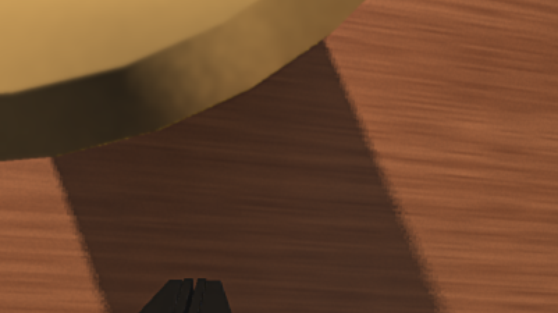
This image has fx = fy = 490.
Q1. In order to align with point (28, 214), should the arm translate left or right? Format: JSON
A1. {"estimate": "left"}

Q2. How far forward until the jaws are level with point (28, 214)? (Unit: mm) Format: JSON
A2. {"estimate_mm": 28}

